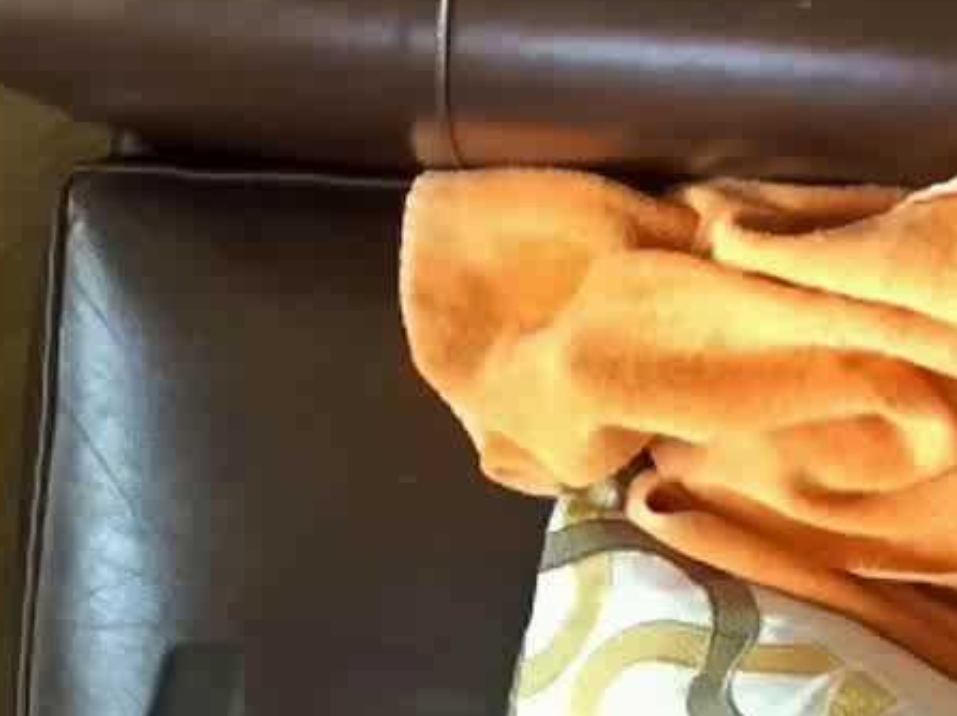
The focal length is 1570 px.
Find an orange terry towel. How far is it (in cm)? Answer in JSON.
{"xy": [895, 376], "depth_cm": 64.1}
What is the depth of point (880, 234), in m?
0.632
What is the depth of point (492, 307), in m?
0.768
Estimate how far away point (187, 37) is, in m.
0.642
